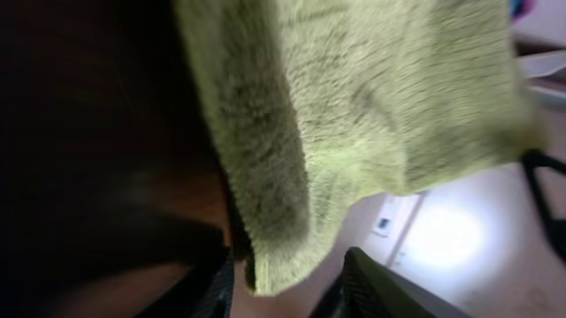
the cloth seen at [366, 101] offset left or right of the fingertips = right by 41mm
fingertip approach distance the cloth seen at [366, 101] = 69mm
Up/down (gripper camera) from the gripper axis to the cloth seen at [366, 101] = up
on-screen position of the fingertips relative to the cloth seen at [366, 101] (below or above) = below
